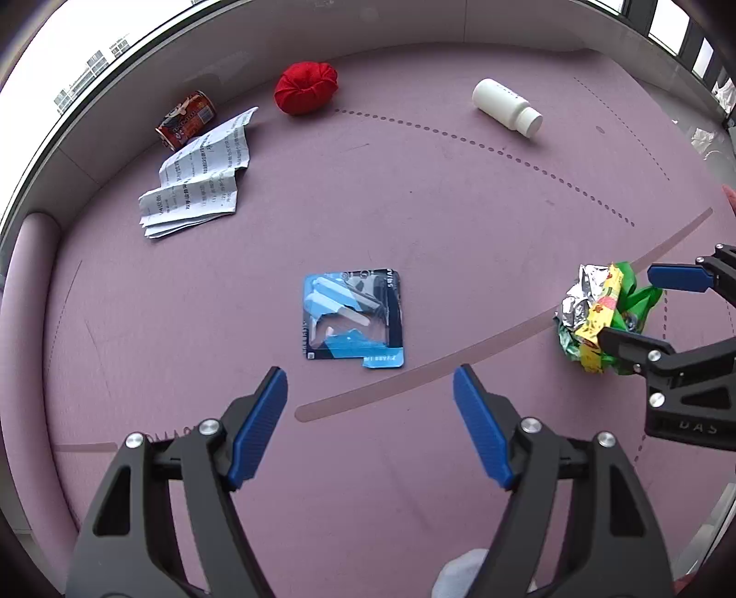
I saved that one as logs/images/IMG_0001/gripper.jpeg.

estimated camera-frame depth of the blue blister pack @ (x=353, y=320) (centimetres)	21.6
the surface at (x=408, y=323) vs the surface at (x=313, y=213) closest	surface at (x=408, y=323)
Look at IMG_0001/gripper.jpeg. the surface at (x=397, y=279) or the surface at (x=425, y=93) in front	surface at (x=397, y=279)
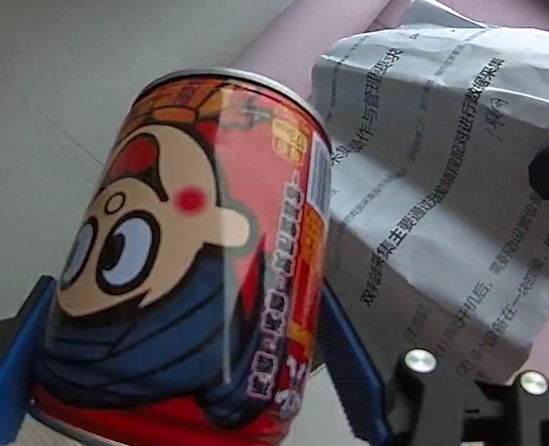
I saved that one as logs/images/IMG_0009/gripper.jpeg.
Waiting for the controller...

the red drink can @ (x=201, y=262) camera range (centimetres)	7.8
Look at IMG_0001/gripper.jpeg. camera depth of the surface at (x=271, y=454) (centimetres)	19.1
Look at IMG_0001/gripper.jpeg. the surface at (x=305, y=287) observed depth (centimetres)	22.8
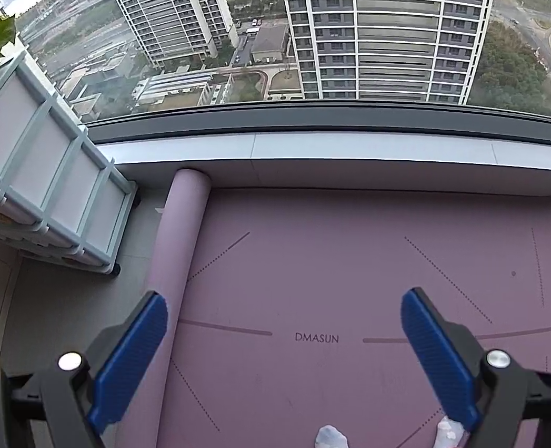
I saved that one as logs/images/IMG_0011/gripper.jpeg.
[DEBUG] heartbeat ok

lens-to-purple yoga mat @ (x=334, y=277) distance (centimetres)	95.5
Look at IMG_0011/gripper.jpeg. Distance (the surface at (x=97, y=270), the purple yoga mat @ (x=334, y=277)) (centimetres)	85.2
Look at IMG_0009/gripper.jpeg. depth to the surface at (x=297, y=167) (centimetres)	9.6
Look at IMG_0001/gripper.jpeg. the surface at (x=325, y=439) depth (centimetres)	19.2
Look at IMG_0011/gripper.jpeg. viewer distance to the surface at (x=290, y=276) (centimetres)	98.3
